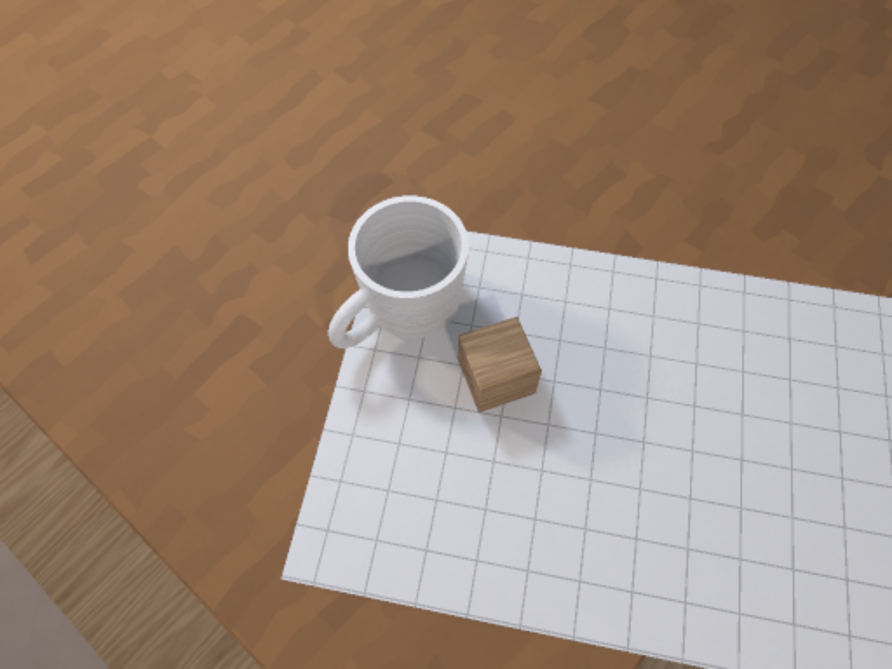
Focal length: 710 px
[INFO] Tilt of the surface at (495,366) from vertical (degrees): 90
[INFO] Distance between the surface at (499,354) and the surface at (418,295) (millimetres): 60
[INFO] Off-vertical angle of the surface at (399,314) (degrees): 4
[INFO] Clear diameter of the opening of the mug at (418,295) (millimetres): 64
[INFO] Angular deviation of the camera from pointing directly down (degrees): 26
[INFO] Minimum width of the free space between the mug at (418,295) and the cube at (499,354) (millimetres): 21
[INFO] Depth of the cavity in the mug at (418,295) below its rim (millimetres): 61
